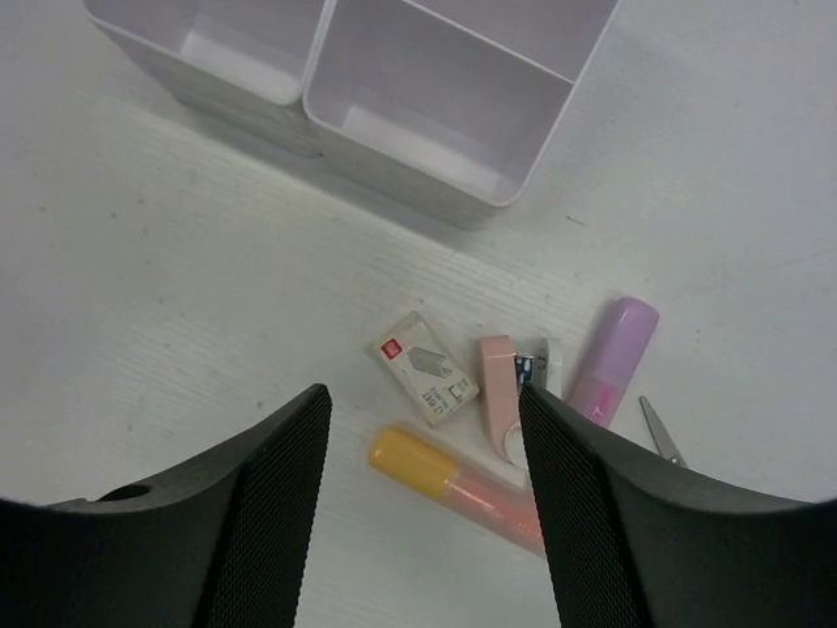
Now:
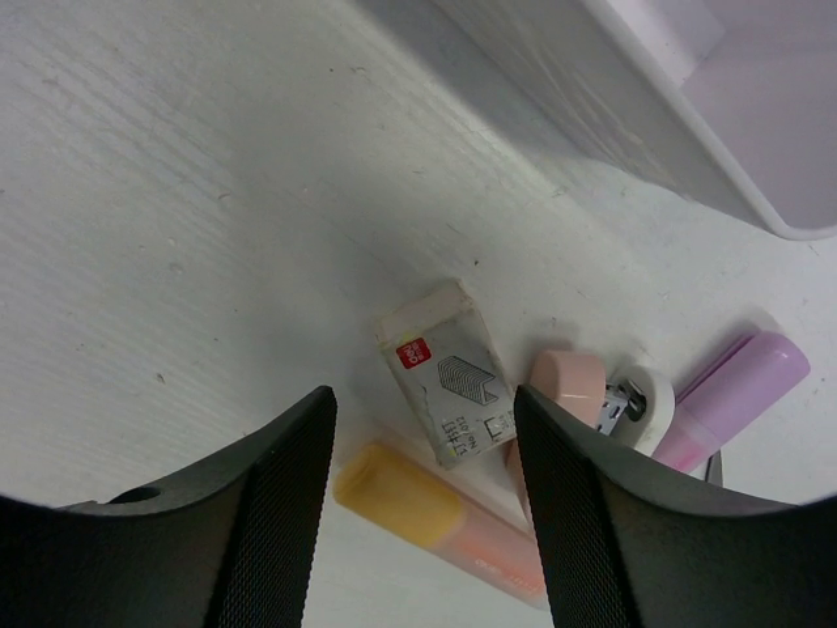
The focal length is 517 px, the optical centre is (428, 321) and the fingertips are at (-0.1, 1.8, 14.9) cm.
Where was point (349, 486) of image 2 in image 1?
[375, 454]
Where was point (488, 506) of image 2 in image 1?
[476, 458]
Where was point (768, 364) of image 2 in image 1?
[634, 321]
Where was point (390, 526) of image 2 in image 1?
[409, 484]
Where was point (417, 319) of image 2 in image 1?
[388, 328]
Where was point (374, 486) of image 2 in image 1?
[392, 453]
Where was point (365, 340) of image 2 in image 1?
[360, 347]
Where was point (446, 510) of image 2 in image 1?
[448, 468]
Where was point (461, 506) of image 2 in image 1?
[457, 464]
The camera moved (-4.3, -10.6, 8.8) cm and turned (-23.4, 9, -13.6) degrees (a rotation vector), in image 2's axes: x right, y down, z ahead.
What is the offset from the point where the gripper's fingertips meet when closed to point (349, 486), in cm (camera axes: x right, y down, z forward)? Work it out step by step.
In image 1: (375, 454)
Lens distortion: small
Without the rotation = (375, 454) rotated by (23.4, -9, 13.6) degrees = (287, 215)
Shift in y = 215 - 486 = -271 px
Pixels from centre = 215 - 321 = -106 px
Depth = (focal length * move down - pixels from centre * move ahead) / shift = (517 * (-10.6) - (-106) * 8.8) / (-271) = (-5480.2 - (-932.8)) / (-271) = -4547.4 / (-271) = 16.8 cm
Right of the camera = (x - centre x) * depth / focal length = (349 - 428) * 16.8 / 517 = -2.6 cm
Down from the camera = (y - centre y) * depth / focal length = (486 - 321) * 16.8 / 517 = 5.4 cm
Offset = (right, down, depth) - fingertips = (-2.6, 5.4, 16.8) - (-0.1, 1.8, 14.9) = (-2.5, 3.6, 1.9) cm
Would closing now pinch that exact spot? no
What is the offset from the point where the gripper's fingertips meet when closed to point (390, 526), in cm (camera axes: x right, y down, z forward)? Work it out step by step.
In image 1: (409, 484)
Lens distortion: small
Without the rotation = (409, 484) rotated by (23.4, -9, 13.6) degrees = (316, 252)
Shift in y = 252 - 526 = -274 px
Pixels from centre = 252 - 321 = -69 px
Depth = (focal length * move down - pixels from centre * move ahead) / shift = (517 * (-10.6) - (-69) * 8.8) / (-274) = (-5480.2 - (-607.2)) / (-274) = -4873 / (-274) = 17.8 cm
Right of the camera = (x - centre x) * depth / focal length = (390 - 428) * 17.8 / 517 = -1.3 cm
Down from the camera = (y - centre y) * depth / focal length = (526 - 321) * 17.8 / 517 = 7.1 cm
Offset = (right, down, depth) - fingertips = (-1.3, 7.1, 17.8) - (-0.1, 1.8, 14.9) = (-1.2, 5.3, 2.9) cm
Would closing now pinch that exact spot? no
